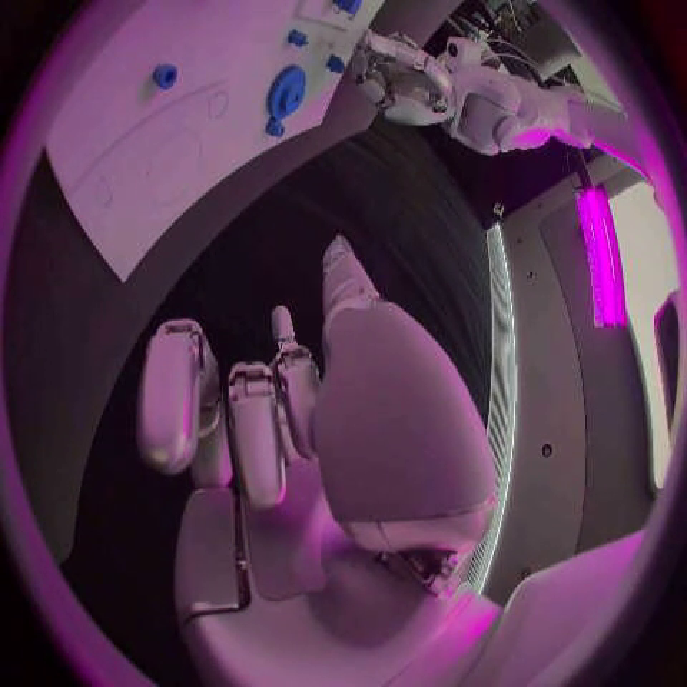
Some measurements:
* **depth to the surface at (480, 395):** 111 centimetres.
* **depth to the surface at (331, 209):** 84 centimetres.
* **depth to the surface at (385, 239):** 97 centimetres.
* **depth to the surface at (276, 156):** 26 centimetres.
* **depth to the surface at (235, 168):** 20 centimetres.
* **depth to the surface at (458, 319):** 116 centimetres.
